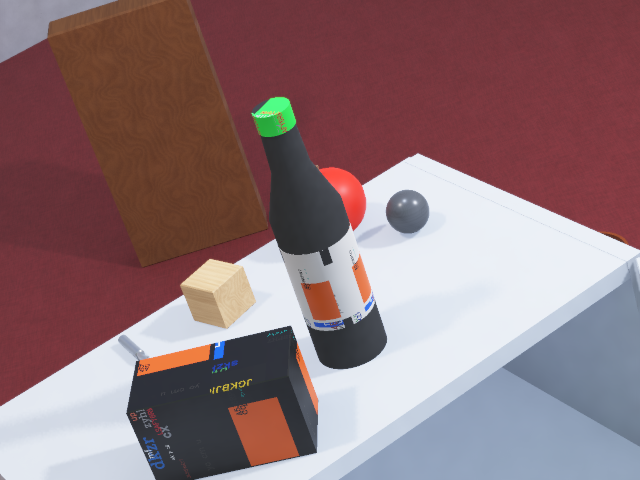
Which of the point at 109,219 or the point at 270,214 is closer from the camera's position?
the point at 270,214

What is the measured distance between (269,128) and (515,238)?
0.294 meters

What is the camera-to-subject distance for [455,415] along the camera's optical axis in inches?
61.78

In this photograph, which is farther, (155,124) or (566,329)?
(155,124)

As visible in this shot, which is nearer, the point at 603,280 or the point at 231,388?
the point at 231,388

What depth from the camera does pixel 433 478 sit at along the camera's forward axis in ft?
4.921

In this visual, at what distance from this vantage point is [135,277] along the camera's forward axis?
3453 millimetres

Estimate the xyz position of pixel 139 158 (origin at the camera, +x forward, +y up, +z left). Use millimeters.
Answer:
(3342, 172, 380)

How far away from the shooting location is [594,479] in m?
1.436

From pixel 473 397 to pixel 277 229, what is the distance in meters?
0.428

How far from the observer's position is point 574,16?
12.830ft

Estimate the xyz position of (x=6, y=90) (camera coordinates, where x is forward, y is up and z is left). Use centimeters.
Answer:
(456.0, 42.9, 90.0)

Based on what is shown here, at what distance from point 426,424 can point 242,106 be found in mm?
2524

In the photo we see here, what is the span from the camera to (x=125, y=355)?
140.7 cm

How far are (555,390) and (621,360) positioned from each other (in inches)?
5.84

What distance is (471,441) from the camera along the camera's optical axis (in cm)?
152.9

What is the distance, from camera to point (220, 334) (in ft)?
4.566
